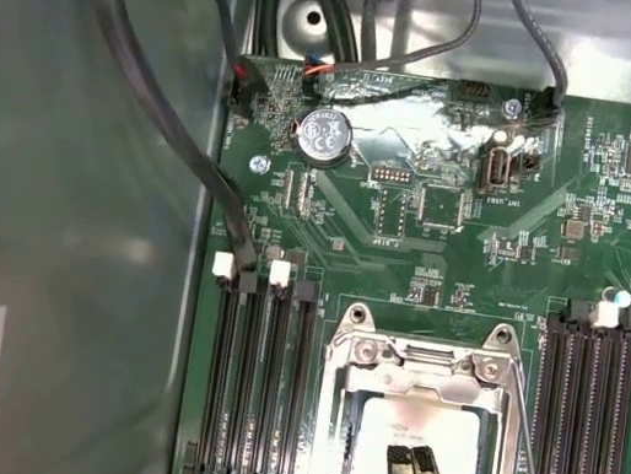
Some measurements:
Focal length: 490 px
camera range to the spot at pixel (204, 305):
19.2 cm
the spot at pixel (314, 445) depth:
18.3 cm
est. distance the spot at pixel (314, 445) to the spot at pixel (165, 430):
5.6 cm
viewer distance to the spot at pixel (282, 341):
18.5 cm
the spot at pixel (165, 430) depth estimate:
18.4 cm
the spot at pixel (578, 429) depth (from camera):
17.1 cm
